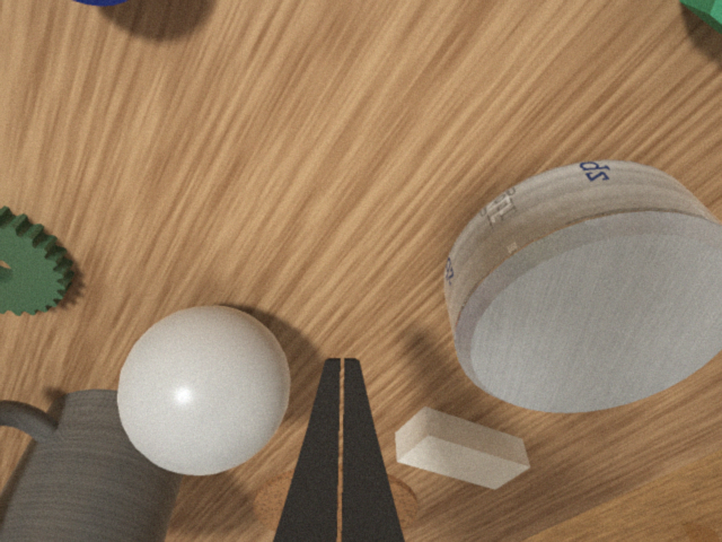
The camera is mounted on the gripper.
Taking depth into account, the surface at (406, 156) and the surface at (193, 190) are 0.07 m apart.
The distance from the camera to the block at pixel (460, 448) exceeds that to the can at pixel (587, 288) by 0.09 m.
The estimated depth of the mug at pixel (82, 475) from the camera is 0.19 m.
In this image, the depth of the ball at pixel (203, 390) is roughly 0.14 m.
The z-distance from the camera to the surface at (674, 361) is 0.15 m.
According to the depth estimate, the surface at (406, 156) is 0.14 m from the camera.
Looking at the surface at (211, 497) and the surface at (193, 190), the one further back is the surface at (211, 497).
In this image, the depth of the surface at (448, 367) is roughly 0.21 m.
